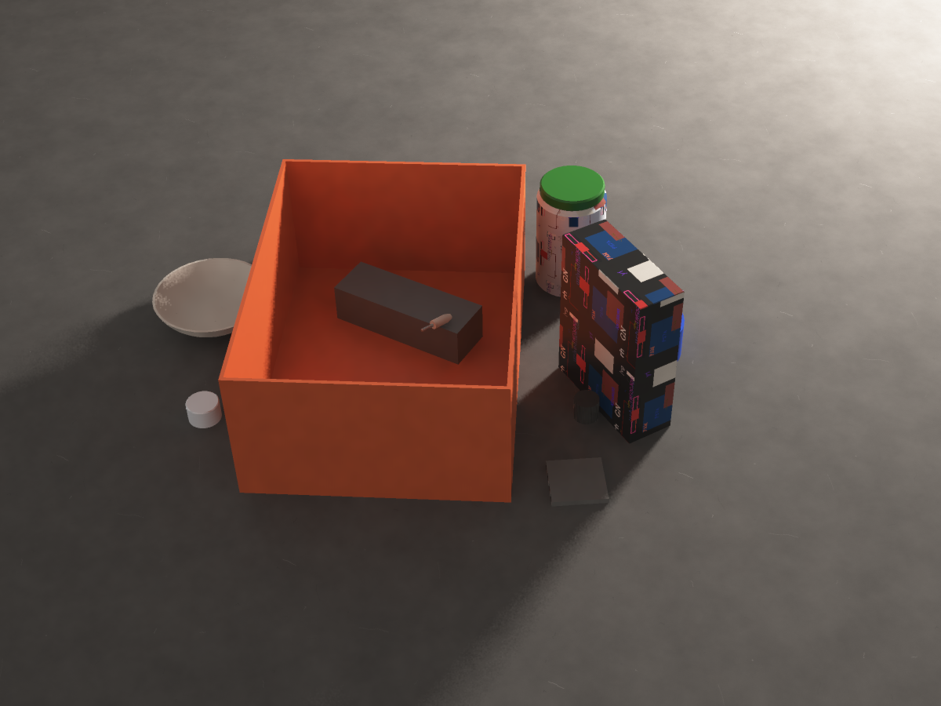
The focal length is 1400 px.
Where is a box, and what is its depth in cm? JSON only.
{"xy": [619, 329], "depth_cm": 151.5}
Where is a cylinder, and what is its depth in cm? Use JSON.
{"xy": [203, 409], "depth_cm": 161.2}
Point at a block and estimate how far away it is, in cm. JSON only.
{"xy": [408, 312], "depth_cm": 169.1}
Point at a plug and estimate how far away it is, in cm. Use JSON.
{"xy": [438, 322], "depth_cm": 166.0}
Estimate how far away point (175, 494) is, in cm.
154.8
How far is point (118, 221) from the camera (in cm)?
192.8
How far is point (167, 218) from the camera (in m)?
1.931
